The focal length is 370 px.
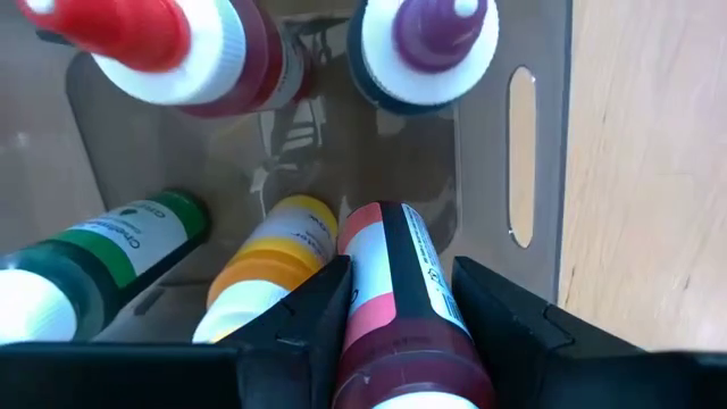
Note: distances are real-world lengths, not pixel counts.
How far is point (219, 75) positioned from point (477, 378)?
77 millimetres

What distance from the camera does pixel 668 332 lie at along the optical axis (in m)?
0.209

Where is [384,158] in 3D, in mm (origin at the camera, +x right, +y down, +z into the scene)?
(9, -24, 178)

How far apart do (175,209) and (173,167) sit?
0.087 ft

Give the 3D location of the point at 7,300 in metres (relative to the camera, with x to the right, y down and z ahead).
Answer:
(-0.090, 0.023, 0.091)

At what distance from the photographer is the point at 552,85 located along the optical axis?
6.64 inches

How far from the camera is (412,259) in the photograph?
0.093 metres

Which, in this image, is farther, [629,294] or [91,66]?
[629,294]

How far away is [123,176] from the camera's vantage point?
0.179 m

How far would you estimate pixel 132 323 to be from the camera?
0.656 ft

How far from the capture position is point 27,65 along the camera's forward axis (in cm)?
16.3

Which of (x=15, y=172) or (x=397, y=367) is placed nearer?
(x=397, y=367)

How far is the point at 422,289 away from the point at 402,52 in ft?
0.162

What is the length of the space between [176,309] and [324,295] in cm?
15.9

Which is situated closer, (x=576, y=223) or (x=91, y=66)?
(x=91, y=66)

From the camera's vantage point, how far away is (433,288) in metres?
0.084

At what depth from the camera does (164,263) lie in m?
0.147

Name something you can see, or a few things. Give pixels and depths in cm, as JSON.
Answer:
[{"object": "black label", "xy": [391, 297], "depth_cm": 7.9}, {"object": "brown bin", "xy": [521, 159], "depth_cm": 17.9}]
